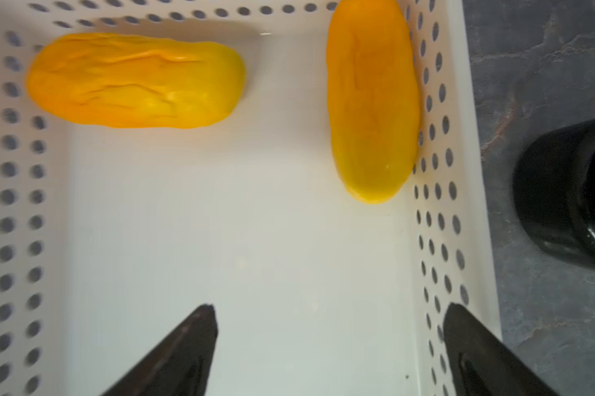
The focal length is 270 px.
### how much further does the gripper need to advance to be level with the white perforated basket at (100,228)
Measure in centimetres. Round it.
9 cm

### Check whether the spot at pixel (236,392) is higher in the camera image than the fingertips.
no

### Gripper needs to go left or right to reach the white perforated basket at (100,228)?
left

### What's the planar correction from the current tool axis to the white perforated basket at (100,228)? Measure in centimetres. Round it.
left: 16 cm, then down: 3 cm

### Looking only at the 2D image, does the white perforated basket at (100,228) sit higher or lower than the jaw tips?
higher

